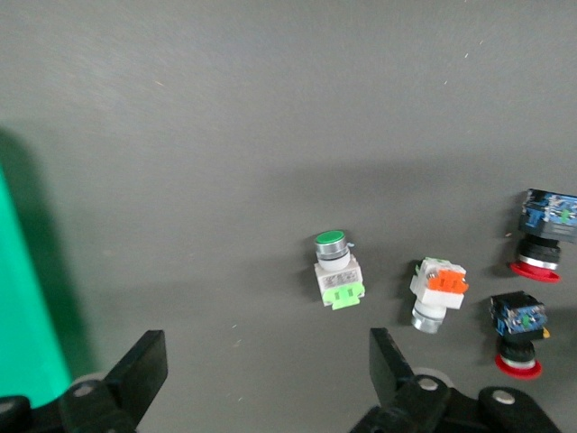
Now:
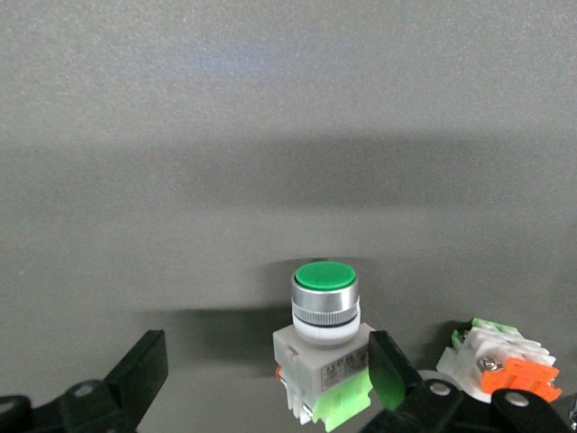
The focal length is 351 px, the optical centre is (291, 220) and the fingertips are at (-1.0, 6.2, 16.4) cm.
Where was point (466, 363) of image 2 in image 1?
[422, 279]
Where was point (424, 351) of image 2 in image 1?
[401, 279]
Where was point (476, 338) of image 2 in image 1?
[424, 264]
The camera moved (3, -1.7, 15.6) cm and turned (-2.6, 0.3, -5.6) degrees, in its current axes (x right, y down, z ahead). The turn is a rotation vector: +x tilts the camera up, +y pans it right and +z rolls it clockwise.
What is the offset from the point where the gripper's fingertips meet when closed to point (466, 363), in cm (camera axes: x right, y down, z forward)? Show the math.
Same point in image 1: (422, 279)
Lens distortion: small
Without the rotation = (422, 279) rotated by (2.6, -0.3, 5.6) degrees = (413, 275)
Disparity in y = 275 - 363 = -88 px
Pixels from centre = 275 - 220 = 55 px
Depth = (focal length * move down - pixels from centre * move ahead) / disparity = (351 * (-1.7) - 55 * 15.6) / (-88) = (-596.7 - 858) / (-88) = -1454.7 / (-88) = 16.5 cm
Right of the camera = (x - centre x) * depth / focal length = (466 - 291) * 16.5 / 351 = 8.2 cm
Down from the camera = (y - centre y) * depth / focal length = (363 - 220) * 16.5 / 351 = 6.7 cm
From the fingertips = (right, down, depth) - fingertips = (8.2, 6.7, 16.5) - (-1.0, 6.2, 16.4) = (9.2, 0.5, 0.1) cm
Between the fingers? no
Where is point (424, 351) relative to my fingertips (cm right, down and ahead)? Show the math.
Same point in image 1: (401, 279)
Lens distortion: small
Without the rotation = (401, 279) rotated by (2.6, -0.3, 5.6) degrees = (393, 273)
Disparity in y = 273 - 351 = -78 px
Pixels from centre = 273 - 220 = 53 px
Depth = (focal length * move down - pixels from centre * move ahead) / disparity = (351 * (-1.7) - 53 * 15.6) / (-78) = (-596.7 - 826.8) / (-78) = -1423.5 / (-78) = 18.2 cm
Right of the camera = (x - centre x) * depth / focal length = (424 - 291) * 18.2 / 351 = 6.9 cm
Down from the camera = (y - centre y) * depth / focal length = (351 - 220) * 18.2 / 351 = 6.8 cm
From the fingertips = (right, down, depth) - fingertips = (6.9, 6.8, 18.2) - (-1.0, 6.2, 16.4) = (7.9, 0.6, 1.8) cm
Between the fingers? no
